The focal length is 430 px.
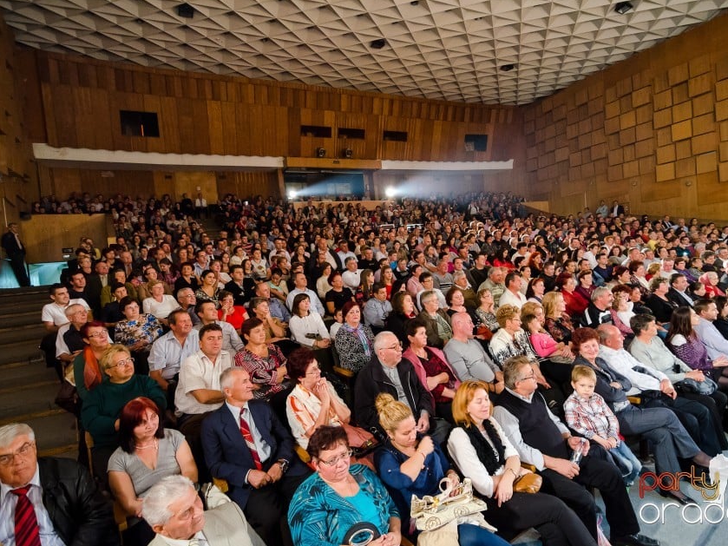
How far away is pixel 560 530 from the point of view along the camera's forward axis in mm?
1936

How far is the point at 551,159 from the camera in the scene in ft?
50.4

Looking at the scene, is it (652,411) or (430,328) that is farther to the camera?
(430,328)

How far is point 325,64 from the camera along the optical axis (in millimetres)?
11905

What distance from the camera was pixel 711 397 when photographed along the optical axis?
294 cm

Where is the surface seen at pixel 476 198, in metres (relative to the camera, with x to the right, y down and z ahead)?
(4.02, -2.65, 15.32)

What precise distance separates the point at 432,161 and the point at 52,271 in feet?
40.4

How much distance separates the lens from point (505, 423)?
2.25m

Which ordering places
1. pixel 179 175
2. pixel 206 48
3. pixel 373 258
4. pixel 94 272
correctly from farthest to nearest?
1. pixel 179 175
2. pixel 206 48
3. pixel 373 258
4. pixel 94 272

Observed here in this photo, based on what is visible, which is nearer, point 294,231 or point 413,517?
point 413,517

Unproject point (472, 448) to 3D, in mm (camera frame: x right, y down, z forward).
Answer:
(513, 826, 2034)

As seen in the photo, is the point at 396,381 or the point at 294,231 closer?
the point at 396,381

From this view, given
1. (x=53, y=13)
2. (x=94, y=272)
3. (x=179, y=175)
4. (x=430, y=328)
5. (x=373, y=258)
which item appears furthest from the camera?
(x=179, y=175)

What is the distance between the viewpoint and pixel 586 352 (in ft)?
9.09

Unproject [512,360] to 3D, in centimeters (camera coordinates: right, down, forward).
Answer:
(83, 49, 239)

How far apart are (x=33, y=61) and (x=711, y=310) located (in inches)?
541

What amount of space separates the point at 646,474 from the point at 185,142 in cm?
1316

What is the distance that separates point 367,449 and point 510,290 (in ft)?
8.94

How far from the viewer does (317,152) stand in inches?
568

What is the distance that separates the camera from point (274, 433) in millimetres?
2261

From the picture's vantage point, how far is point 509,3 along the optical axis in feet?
30.4

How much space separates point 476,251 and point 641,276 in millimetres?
2656

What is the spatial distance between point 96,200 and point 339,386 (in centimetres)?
1042
